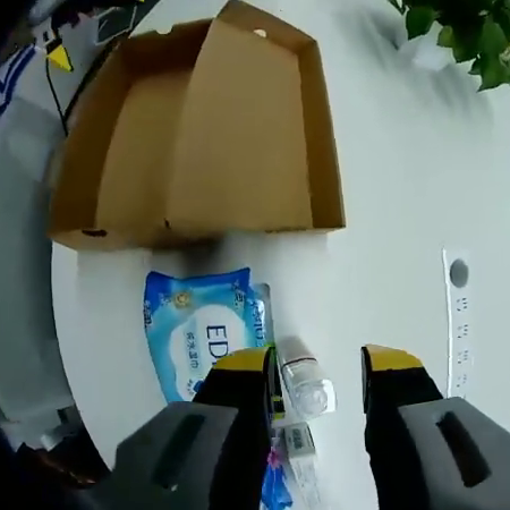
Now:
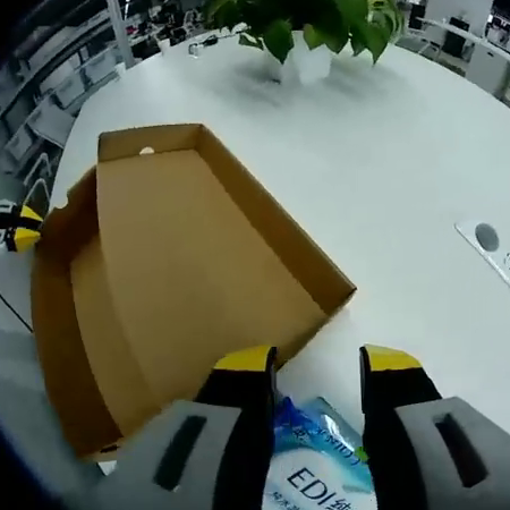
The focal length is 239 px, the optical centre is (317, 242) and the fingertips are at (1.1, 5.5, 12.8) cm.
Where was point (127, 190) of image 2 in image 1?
[230, 54]
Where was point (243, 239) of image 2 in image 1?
[292, 143]
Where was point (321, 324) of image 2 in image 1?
[298, 229]
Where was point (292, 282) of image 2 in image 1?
[305, 195]
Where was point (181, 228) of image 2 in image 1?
[257, 107]
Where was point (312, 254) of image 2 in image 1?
[333, 185]
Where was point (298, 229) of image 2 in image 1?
[335, 163]
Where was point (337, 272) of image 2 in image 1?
[340, 207]
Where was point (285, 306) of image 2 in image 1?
[289, 205]
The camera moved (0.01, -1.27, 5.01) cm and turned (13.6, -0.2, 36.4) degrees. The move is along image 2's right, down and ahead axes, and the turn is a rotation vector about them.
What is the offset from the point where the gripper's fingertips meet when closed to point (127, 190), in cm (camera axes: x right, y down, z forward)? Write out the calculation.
Match in image 1: (230, 54)
Lens distortion: too large to triangulate
Depth by eye ~ 18.7 cm
Right of the camera ~ -19.8 cm
Down from the camera ~ -5.4 cm
Offset = (right, down, depth) - fingertips = (-19.8, -5.4, 18.7) - (1.1, 5.5, 12.8) = (-20.9, -10.9, 5.9) cm
Would closing now pinch that exact spot? no
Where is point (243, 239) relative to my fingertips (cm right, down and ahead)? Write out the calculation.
Match in image 1: (292, 143)
Lens distortion: too large to triangulate
Depth by eye ~ 22.1 cm
Right of the camera ~ -7.1 cm
Down from the camera ~ -0.3 cm
Offset = (right, down, depth) - fingertips = (-7.1, -0.3, 22.1) - (1.1, 5.5, 12.8) = (-8.2, -5.8, 9.3) cm
Would closing now pinch that exact spot? no
